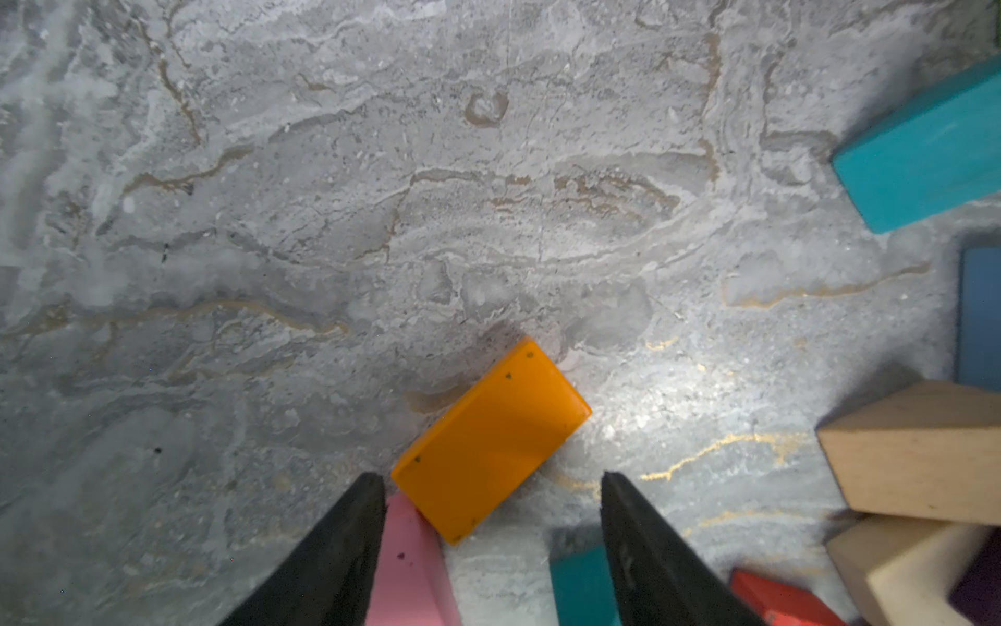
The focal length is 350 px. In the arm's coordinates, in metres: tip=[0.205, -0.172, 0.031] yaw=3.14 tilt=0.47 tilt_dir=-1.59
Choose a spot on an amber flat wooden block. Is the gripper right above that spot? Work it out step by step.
Amber flat wooden block: at (490, 436)
Going straight down, the gripper lands at: (493, 474)
Gap right in the image ≈ -0.001 m
Gap up in the image ≈ 0.010 m
Image right, in the arm's axes = (cos(yaw), sin(yaw)) = (cos(3.14), sin(3.14)) = (-1.000, 0.002)
Image up, in the arm's axes = (-sin(yaw), cos(yaw)) = (-0.002, -1.000)
Move = gap right × image right + gap up × image up = -0.001 × (-1.000, 0.002) + 0.010 × (-0.002, -1.000) = (0.001, -0.010) m
New position = tip + move = (0.205, -0.172) + (0.001, -0.010) = (0.206, -0.182) m
Distance to move = √(0.001² + (-0.010)²) = 0.010 m
Lined up (within 0.02 m)? 0.010 < 0.02, so yes
